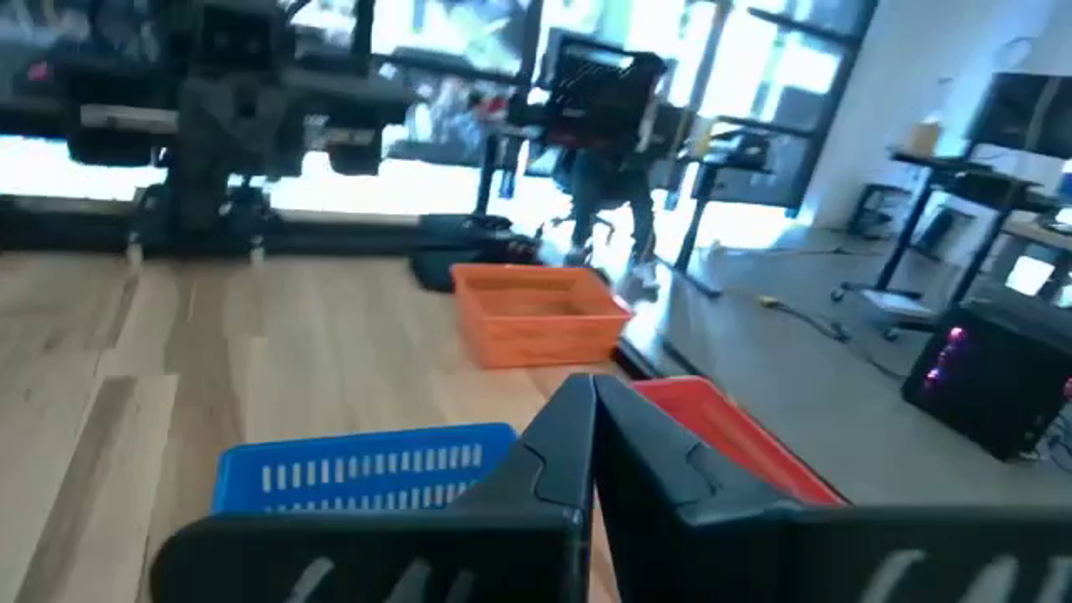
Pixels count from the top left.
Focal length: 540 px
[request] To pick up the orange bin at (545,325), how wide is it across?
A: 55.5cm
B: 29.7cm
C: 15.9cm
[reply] C
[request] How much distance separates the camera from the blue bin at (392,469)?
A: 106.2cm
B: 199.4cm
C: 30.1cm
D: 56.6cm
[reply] C
